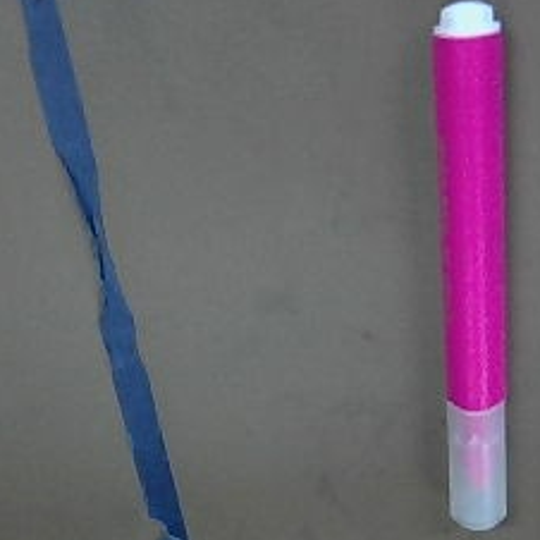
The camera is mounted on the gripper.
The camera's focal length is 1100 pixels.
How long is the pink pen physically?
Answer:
Around 13.5 centimeters, longest side.
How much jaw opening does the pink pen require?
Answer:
1.5 centimeters wide.
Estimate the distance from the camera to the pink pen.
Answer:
That's 24.7 centimeters.
